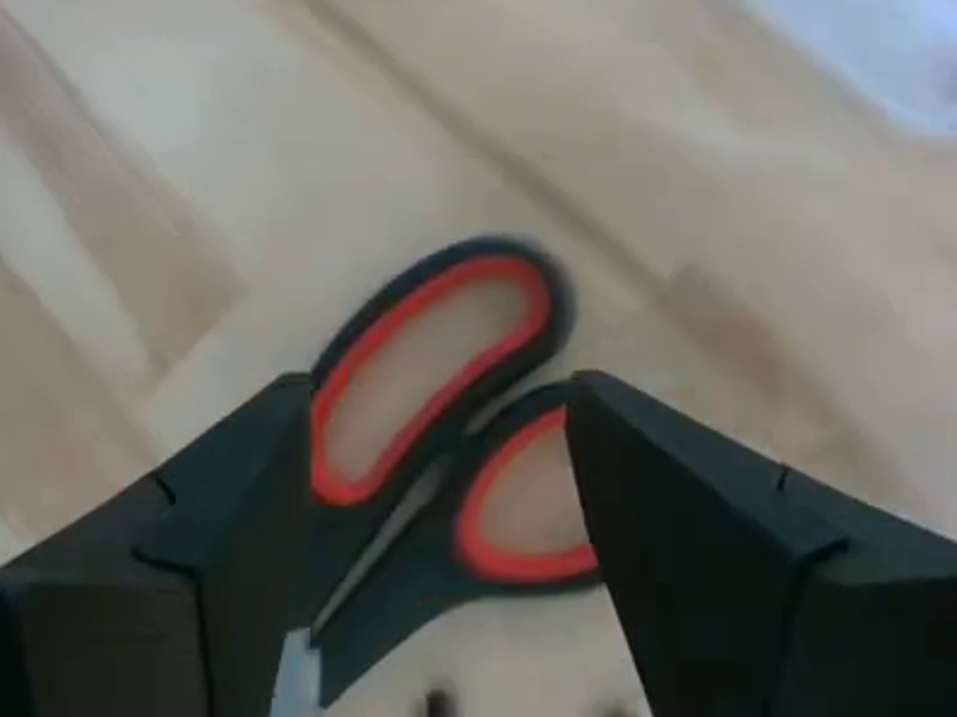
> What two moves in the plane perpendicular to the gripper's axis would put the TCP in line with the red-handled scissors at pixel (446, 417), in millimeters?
It's 2 millimeters to the right and 30 millimeters down.
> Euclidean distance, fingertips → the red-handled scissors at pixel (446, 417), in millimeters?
59 millimeters, roughly.
